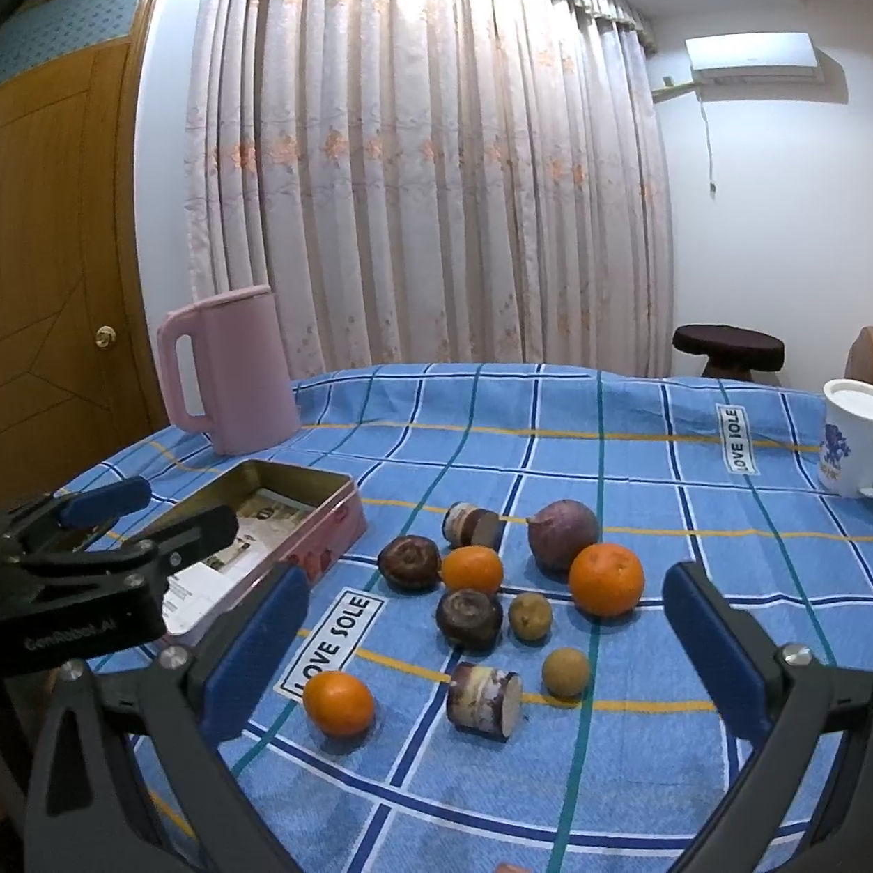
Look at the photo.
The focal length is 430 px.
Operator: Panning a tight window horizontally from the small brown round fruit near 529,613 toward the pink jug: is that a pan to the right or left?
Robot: left
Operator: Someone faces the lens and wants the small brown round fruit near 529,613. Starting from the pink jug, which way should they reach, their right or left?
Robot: left
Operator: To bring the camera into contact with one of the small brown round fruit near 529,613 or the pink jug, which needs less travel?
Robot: the small brown round fruit
